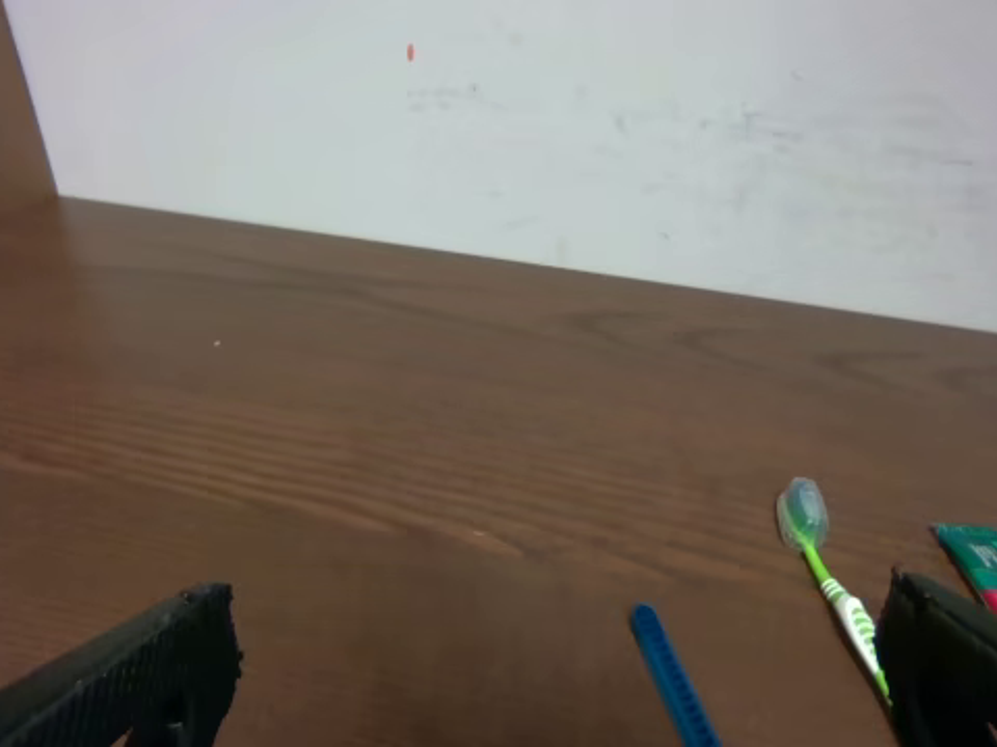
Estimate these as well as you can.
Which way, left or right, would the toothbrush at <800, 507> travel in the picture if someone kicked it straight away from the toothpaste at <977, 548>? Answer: left
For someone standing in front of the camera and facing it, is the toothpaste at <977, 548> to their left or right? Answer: left
